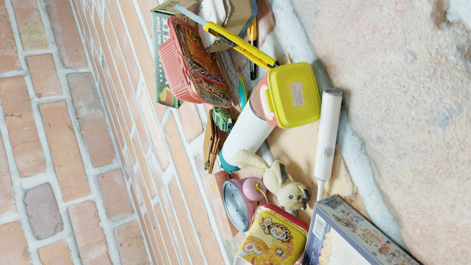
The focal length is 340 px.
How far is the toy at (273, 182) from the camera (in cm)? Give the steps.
Opposite edges: (241, 149), (304, 210)
Real size ≈ 15.7 cm
Size in pixels = √((304 - 241)² + (210 - 149)²) = 88 px
Depth = focal length · real size / size in pixels = 340 · 15.7 / 88 = 60.7 cm
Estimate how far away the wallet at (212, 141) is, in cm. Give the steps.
Opposite edges: (212, 110), (204, 167)
Real size ≈ 14.5 cm
Size in pixels = √((212 - 204)² + (167 - 110)²) = 58 px
Depth = focal length · real size / size in pixels = 340 · 14.5 / 58 = 85.0 cm
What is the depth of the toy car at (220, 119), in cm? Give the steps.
Opposite edges: (222, 107), (222, 131)
Real size ≈ 5.3 cm
Size in pixels = 131 - 107 = 24 px
Depth = focal length · real size / size in pixels = 340 · 5.3 / 24 = 75.1 cm
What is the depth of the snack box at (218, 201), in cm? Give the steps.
Opposite edges: (216, 172), (231, 239)
Real size ≈ 16.9 cm
Size in pixels = √((231 - 216)² + (239 - 172)²) = 69 px
Depth = focal length · real size / size in pixels = 340 · 16.9 / 69 = 83.3 cm
